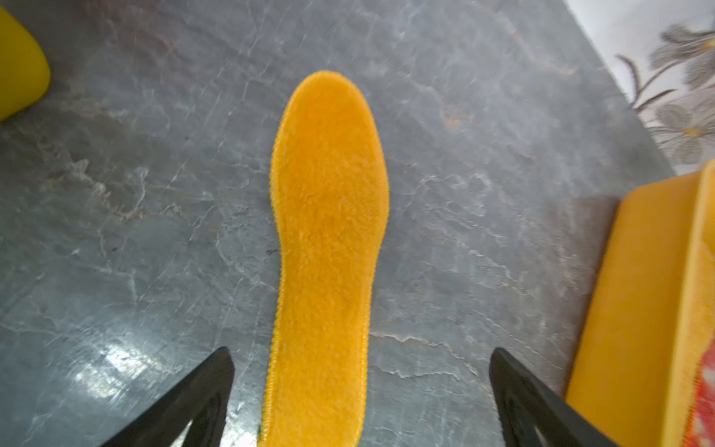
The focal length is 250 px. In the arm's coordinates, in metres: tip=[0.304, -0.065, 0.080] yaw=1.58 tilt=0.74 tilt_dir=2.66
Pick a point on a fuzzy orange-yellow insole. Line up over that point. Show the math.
Fuzzy orange-yellow insole: at (329, 174)
Spot straight below the gripper: (324, 326)
Gap right in the picture: about 0.000 m
Gap up in the picture: about 0.088 m
Picture right, in the arm's axes = (cos(yaw), sin(yaw)) = (cos(1.58), sin(1.58)) = (-0.009, 1.000)
Picture up, in the arm's axes = (-sin(yaw), cos(yaw)) = (-1.000, -0.009)
Move = gap right * picture right + gap up * picture up = 0.000 * (-0.009, 1.000) + 0.088 * (-1.000, -0.009) = (-0.088, -0.001) m
New position = tip + move = (0.304, -0.065) + (-0.088, -0.001) = (0.216, -0.066) m
Length of the move = sqrt((-0.088)^2 + (-0.001)^2) = 0.088 m
Lined up before the move (within 0.02 m)? 0.088 >= 0.02, so no
